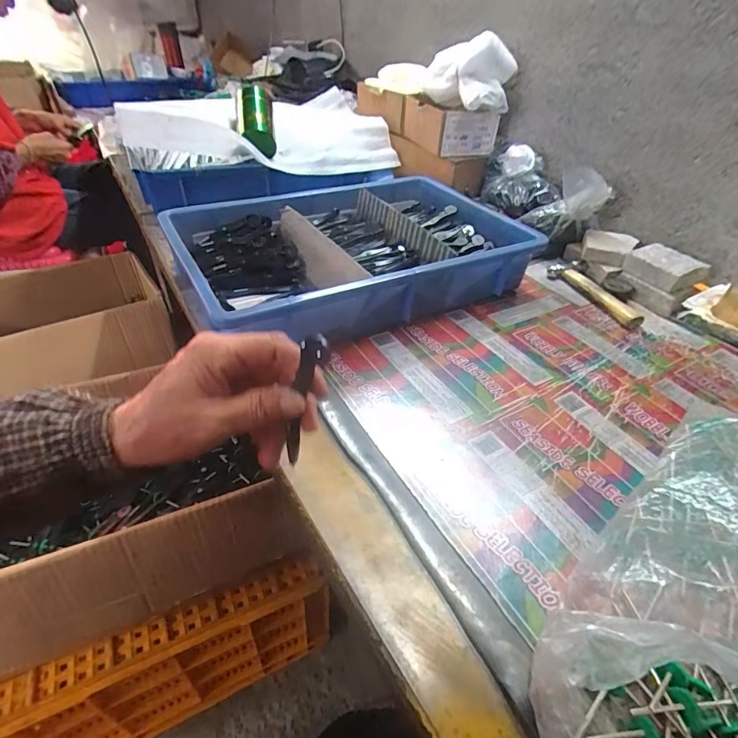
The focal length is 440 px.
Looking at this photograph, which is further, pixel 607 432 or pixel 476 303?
pixel 476 303

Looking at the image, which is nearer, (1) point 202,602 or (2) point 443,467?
(2) point 443,467

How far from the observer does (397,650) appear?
25.8 centimetres

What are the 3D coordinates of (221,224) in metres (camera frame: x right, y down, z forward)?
(-0.209, -0.205, 0.619)

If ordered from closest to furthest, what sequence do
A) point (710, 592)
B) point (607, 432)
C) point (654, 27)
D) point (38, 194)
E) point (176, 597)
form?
point (710, 592)
point (607, 432)
point (176, 597)
point (654, 27)
point (38, 194)

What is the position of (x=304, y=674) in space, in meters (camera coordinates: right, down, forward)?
(-0.118, 0.558, 0.796)

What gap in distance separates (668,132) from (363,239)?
44.3 centimetres

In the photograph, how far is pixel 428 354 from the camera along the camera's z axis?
0.490 meters

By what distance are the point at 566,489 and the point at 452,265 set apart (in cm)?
26.6

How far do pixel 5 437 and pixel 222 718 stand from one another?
761 mm

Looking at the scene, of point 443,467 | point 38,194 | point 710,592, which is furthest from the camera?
point 38,194

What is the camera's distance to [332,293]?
0.443m

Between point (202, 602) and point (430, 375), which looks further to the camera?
point (202, 602)

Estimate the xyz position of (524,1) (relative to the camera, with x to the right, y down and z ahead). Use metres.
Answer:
(0.251, -0.593, 0.704)

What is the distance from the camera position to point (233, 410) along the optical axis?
0.832 ft

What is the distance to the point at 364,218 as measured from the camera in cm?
65.8

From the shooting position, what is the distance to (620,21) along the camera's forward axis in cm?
60.2

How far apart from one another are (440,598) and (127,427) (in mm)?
224

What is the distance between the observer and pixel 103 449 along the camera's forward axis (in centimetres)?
24.9

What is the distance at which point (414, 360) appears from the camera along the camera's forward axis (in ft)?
1.584

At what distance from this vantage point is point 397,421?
408mm

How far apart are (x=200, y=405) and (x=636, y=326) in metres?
0.538

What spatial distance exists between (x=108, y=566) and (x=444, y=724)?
15.55 inches
